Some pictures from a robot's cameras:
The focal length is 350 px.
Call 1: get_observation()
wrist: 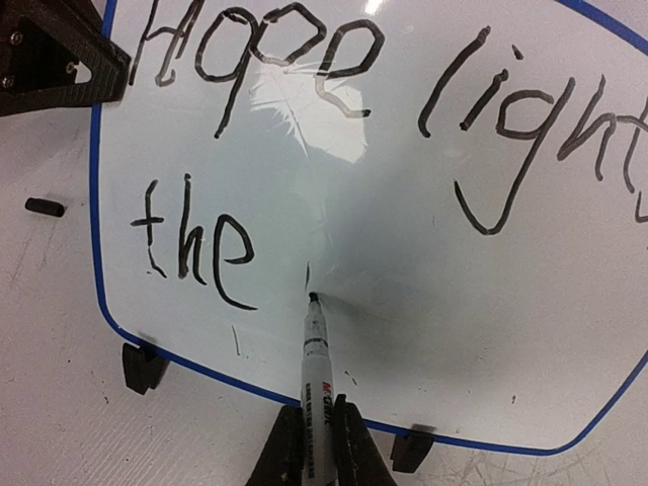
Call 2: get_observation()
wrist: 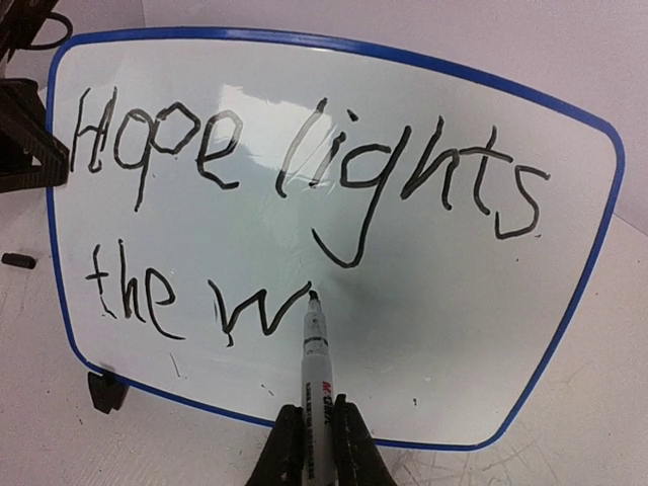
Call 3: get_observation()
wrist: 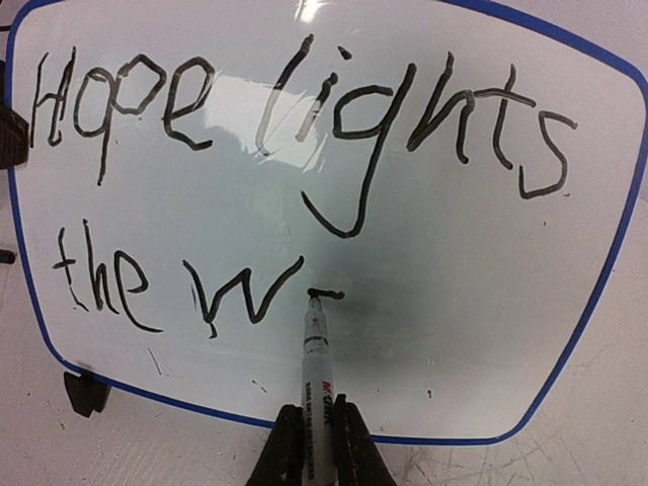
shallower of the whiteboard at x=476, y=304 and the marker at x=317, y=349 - The marker
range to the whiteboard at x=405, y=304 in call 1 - 13.7cm
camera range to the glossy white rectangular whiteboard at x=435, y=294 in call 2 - 16.0cm
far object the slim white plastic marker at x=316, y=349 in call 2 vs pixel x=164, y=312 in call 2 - Pixel x=164, y=312 in call 2
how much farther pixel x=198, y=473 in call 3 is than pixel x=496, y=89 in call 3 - 6.4cm
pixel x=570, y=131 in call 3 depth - 10.9cm
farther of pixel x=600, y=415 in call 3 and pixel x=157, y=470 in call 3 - Pixel x=600, y=415 in call 3
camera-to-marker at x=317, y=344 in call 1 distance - 11.6cm
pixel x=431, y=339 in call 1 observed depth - 14.1cm
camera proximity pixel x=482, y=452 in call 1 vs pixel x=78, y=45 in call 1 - Pixel x=78, y=45 in call 1
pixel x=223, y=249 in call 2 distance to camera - 16.0cm
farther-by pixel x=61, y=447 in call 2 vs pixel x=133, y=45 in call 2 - 5.0cm
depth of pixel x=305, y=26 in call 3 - 10.4cm
